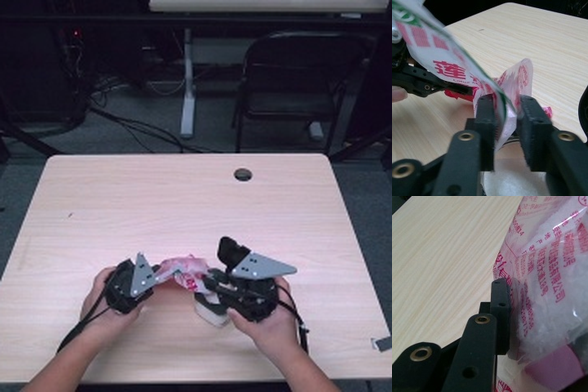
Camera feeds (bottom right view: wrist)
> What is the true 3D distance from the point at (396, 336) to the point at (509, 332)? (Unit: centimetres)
They're about 17.7 cm apart.
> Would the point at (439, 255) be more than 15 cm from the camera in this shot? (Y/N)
Y
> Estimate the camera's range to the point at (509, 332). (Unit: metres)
Roughly 0.087 m from the viewpoint.
